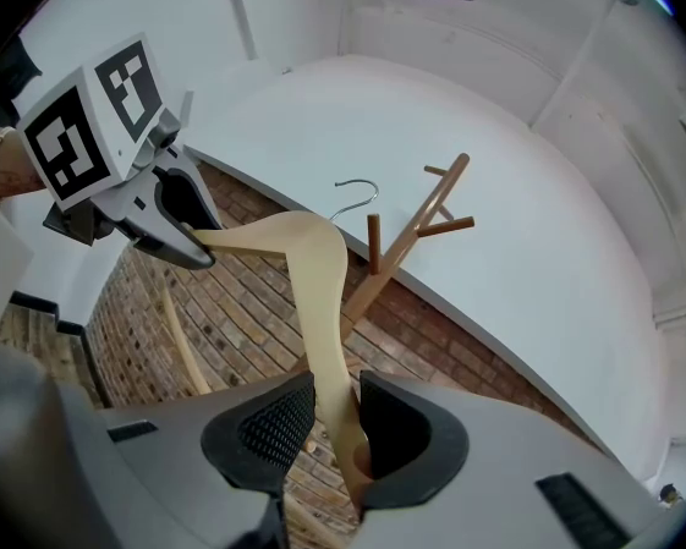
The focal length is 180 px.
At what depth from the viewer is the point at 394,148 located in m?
0.595

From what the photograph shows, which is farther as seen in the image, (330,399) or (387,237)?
(387,237)

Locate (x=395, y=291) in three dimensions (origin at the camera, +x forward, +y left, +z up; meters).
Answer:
(0.586, -0.171, -0.056)

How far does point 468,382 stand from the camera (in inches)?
18.87

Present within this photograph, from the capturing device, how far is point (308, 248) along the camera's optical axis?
128 millimetres

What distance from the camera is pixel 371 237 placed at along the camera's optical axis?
249mm

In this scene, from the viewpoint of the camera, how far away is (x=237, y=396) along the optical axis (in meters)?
0.066

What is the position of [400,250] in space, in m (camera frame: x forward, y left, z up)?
(0.285, -0.091, 0.039)

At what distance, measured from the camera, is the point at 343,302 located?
1.896 feet

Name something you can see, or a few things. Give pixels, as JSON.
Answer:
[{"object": "hook", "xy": [377, 191]}]

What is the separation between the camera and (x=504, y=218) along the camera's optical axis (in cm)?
49.3

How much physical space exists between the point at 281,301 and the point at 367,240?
339mm

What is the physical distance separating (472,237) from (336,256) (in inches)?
20.93

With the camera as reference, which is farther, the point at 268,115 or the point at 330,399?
the point at 268,115

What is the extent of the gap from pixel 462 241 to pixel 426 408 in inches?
21.25

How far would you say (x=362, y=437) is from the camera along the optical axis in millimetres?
89

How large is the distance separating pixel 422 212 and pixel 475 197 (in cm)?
39.5

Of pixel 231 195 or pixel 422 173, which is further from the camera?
pixel 231 195
